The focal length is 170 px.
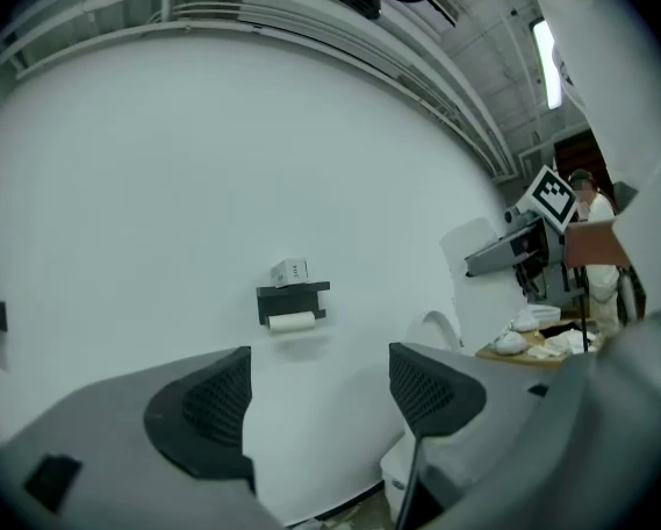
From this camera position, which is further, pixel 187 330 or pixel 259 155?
pixel 259 155

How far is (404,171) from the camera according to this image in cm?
82.3

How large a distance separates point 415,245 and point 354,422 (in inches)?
29.12

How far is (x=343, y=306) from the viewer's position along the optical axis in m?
0.54

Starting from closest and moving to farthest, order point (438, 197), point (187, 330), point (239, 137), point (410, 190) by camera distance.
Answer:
point (187, 330) → point (239, 137) → point (410, 190) → point (438, 197)

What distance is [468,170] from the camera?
4.714 feet

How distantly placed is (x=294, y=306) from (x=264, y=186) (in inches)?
14.23

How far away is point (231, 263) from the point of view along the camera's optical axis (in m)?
0.41

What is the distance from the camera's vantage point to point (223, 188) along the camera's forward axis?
1.368ft

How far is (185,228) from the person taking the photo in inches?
14.18

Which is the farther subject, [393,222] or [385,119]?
[385,119]

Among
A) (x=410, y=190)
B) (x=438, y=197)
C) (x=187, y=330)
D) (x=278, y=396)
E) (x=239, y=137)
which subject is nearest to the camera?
(x=187, y=330)

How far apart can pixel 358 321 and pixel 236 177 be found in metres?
0.58

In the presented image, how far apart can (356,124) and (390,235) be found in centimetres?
57.8

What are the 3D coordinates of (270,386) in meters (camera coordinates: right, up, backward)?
(-0.159, -0.328, -0.402)

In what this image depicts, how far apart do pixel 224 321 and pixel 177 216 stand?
298 mm

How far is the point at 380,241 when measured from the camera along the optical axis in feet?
2.13

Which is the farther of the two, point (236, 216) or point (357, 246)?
point (357, 246)

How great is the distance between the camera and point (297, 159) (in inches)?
21.26

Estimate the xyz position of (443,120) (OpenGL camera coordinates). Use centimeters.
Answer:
(119.1, 149.6, -134.1)

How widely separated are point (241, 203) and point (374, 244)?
0.46m

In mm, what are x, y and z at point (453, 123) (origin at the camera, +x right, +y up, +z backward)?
(1294, 1452, -1313)

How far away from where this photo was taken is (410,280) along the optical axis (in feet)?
2.28
